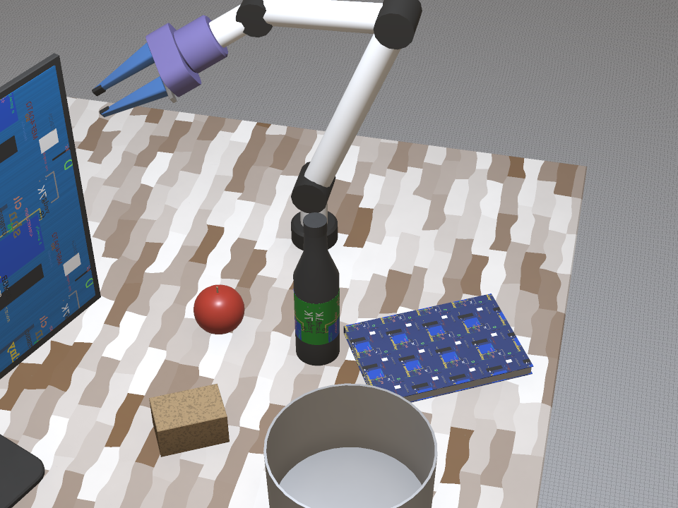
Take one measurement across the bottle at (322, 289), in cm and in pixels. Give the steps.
Actual size ≈ 5.8 cm
Opposite edges: (294, 289), (339, 289)
Size in the image = 339 - 294 = 45 px
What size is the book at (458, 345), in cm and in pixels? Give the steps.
Actual size ≈ 22.0 cm
Opposite edges: (359, 368), (514, 333)
Size in the image = √((514 - 359)² + (368 - 333)²) = 159 px
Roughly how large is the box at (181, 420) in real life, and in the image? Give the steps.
Actual size ≈ 9.0 cm
Opposite edges: (154, 427), (225, 411)
Size in the image = √((225 - 154)² + (427 - 411)²) = 73 px
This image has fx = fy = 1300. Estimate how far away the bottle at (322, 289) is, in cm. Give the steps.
Depth = focal length × actual size / size in the image = 1300 × 5.8 / 45 = 167.6 cm
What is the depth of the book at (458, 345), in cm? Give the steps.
Depth = focal length × actual size / size in the image = 1300 × 22.0 / 159 = 179.9 cm
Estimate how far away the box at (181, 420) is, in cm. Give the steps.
Depth = focal length × actual size / size in the image = 1300 × 9.0 / 73 = 160.3 cm
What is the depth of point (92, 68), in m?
3.625
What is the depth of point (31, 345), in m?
1.614
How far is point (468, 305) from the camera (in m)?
1.816
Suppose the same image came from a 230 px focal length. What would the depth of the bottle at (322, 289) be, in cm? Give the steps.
Depth = focal length × actual size / size in the image = 230 × 5.8 / 45 = 29.6 cm
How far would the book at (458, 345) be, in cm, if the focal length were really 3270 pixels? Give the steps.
Depth = focal length × actual size / size in the image = 3270 × 22.0 / 159 = 452.5 cm
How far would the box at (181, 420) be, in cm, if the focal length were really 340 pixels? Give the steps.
Depth = focal length × actual size / size in the image = 340 × 9.0 / 73 = 41.9 cm
